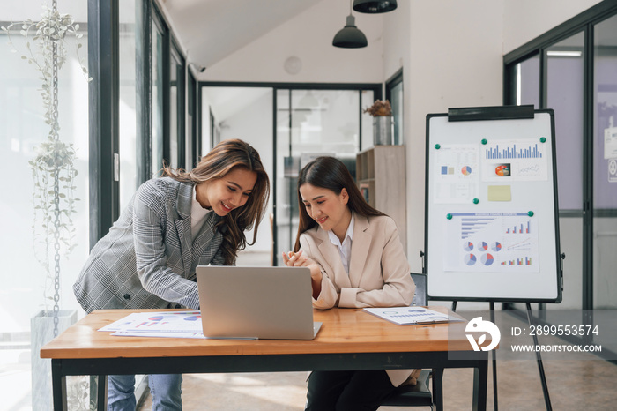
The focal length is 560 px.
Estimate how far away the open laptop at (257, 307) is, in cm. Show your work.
Endpoints: (198, 300), (312, 302)
True span: about 29.6 cm
Span in pixels = sqrt((312 - 198)^2 + (302 - 300)^2) = 114 px
Depth = focal length * true span / span in pixels = 560 * 29.6 / 114 = 145.4 cm
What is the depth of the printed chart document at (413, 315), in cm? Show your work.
Endpoints: (363, 308), (463, 320)
True span: about 32.2 cm
Span in pixels = sqrt((463 - 363)^2 + (320 - 308)^2) = 101 px
Depth = focal length * true span / span in pixels = 560 * 32.2 / 101 = 178.5 cm
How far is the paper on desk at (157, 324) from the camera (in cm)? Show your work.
Endpoints: (98, 329), (202, 329)
True span: about 31.2 cm
Span in pixels = 202 - 98 = 104 px
Depth = focal length * true span / span in pixels = 560 * 31.2 / 104 = 168.0 cm
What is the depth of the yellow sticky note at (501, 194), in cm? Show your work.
Endpoints: (487, 193), (511, 193)
True span: about 11.8 cm
Span in pixels = 511 - 487 = 24 px
Depth = focal length * true span / span in pixels = 560 * 11.8 / 24 = 275.3 cm
